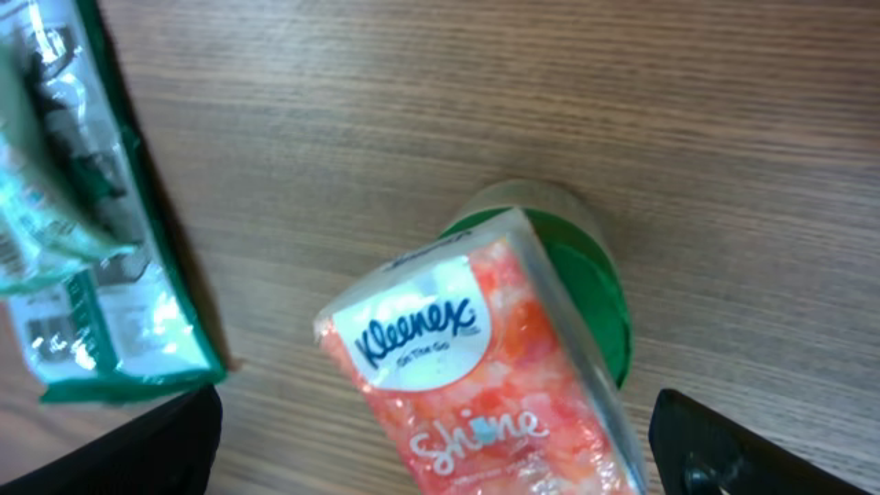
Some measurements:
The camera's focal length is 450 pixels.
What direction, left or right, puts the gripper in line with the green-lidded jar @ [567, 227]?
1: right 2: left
1
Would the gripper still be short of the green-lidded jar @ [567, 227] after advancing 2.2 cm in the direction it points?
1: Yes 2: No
1
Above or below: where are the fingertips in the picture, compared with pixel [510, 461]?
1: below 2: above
2
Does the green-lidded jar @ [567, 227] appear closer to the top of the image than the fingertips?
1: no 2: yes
2
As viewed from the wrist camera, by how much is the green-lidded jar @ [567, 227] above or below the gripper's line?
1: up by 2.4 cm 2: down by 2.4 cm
1
